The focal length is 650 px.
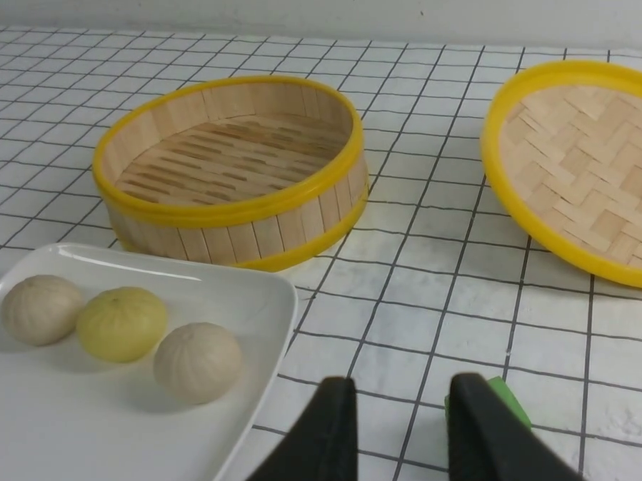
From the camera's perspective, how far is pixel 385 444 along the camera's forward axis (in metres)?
0.37

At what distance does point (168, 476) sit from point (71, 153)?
0.44 metres

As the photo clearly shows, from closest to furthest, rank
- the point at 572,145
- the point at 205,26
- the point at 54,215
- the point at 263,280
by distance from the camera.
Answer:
the point at 263,280, the point at 572,145, the point at 54,215, the point at 205,26

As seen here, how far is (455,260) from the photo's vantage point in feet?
1.61

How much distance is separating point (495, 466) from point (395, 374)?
336mm

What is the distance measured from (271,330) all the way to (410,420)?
0.12m

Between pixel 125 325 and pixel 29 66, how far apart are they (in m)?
0.64

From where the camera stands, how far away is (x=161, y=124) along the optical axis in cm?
62.7

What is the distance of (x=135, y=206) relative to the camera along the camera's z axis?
0.49 m

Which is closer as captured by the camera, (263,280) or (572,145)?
(263,280)

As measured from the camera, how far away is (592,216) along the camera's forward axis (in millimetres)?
471

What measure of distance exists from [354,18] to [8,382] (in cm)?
60.6

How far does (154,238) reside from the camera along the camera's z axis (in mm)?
501

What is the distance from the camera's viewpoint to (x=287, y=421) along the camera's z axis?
1.296 feet

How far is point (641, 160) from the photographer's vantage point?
20.36 inches

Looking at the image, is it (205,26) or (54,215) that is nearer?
(54,215)

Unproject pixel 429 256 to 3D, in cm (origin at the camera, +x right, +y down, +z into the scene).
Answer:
(8.4, 1.2, 49.9)

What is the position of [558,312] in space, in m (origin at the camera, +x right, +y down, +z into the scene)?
(0.163, 0.050, 0.432)

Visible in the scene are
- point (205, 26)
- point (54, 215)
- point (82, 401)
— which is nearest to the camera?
point (82, 401)

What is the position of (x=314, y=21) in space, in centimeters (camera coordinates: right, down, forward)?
(-0.8, -29.1, 87.0)

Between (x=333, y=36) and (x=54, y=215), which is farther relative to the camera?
(x=333, y=36)

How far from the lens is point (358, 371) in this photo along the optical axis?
41.7cm
